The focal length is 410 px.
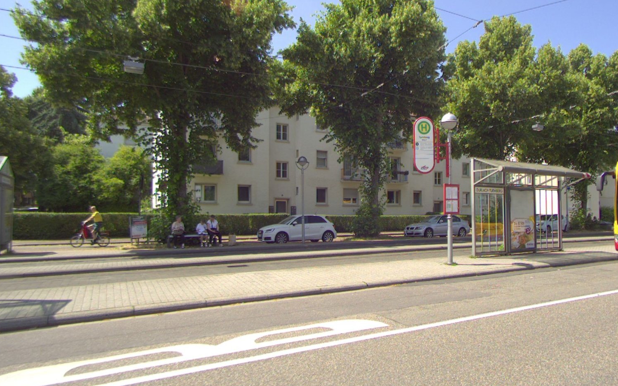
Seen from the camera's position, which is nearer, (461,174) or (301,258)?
(301,258)

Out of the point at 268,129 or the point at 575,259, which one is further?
the point at 268,129

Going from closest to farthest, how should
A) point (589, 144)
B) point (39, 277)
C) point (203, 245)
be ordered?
point (39, 277), point (203, 245), point (589, 144)

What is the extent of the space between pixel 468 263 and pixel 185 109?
12461 millimetres

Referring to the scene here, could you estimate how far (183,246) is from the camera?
50.5ft

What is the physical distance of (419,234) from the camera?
22175 millimetres

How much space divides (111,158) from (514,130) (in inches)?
1386

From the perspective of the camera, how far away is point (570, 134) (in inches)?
1048

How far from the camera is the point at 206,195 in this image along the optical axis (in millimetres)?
29984

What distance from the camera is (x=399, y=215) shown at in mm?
31617

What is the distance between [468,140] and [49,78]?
21478mm

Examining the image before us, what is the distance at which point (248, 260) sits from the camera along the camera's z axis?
11411mm

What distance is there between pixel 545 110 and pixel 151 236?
24673mm

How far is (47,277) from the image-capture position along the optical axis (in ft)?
30.1

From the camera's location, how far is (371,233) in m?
21.5

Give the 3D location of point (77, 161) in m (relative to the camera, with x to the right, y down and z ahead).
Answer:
(-21.50, -2.84, 39.71)

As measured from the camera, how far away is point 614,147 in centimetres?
3130

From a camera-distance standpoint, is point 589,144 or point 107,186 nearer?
point 589,144

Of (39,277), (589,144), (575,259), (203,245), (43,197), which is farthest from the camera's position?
(43,197)

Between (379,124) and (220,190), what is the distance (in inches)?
518

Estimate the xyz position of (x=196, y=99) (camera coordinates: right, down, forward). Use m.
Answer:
(-4.94, -4.02, 18.52)

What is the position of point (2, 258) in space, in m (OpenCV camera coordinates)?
(-8.85, 1.83, 12.48)

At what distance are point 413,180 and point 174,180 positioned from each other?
25639 mm
